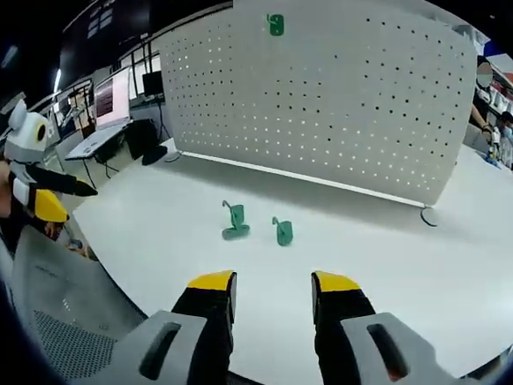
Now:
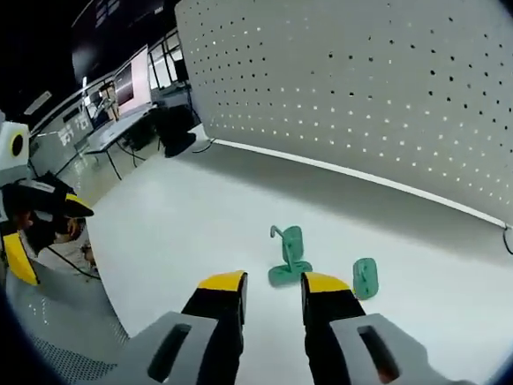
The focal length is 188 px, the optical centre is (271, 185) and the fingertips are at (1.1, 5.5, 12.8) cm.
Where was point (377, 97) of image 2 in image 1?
[322, 123]
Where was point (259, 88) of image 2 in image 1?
[224, 113]
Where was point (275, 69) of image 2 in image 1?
[239, 98]
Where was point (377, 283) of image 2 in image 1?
[292, 234]
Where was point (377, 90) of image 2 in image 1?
[322, 118]
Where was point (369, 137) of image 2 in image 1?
[316, 151]
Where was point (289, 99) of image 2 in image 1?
[246, 122]
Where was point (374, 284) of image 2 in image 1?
[290, 235]
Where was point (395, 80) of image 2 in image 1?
[336, 111]
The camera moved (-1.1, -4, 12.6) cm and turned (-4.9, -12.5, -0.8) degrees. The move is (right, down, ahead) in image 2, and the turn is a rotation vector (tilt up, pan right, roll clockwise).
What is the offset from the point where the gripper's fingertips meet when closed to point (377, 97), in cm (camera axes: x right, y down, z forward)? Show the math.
Same point in image 1: (322, 123)
Lens distortion: too large to triangulate
Depth by eye ≈ 18.5 cm
Right of the camera ≈ 13.0 cm
Down from the camera ≈ -10.8 cm
Offset = (right, down, depth) − fingertips = (13.0, -10.8, 18.5) − (1.1, 5.5, 12.8) = (11.9, -16.3, 5.7) cm
Between the fingers? no
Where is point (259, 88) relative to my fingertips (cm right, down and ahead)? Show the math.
Same point in image 1: (224, 113)
Lens distortion: too large to triangulate
Depth by eye ≈ 27.6 cm
Right of the camera ≈ -2.1 cm
Down from the camera ≈ -15.8 cm
Offset = (right, down, depth) − fingertips = (-2.1, -15.8, 27.6) − (1.1, 5.5, 12.8) = (-3.2, -21.3, 14.8) cm
Between the fingers? no
